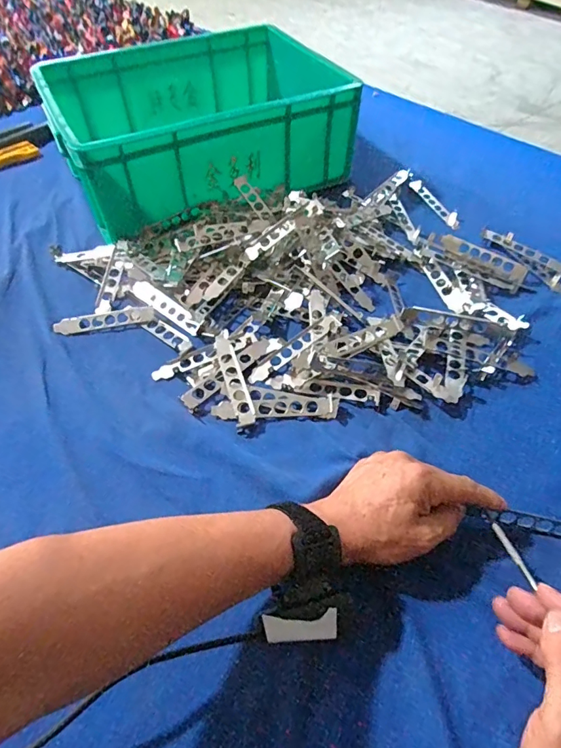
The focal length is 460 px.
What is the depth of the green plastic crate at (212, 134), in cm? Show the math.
Endpoints: (63, 155), (361, 81)
Real size: about 47.5 cm
Size in the image = sqrt((361 - 63)^2 + (155 - 81)^2) = 307 px
Depth = focal length * real size / size in the image = 460 * 47.5 / 307 = 71.2 cm
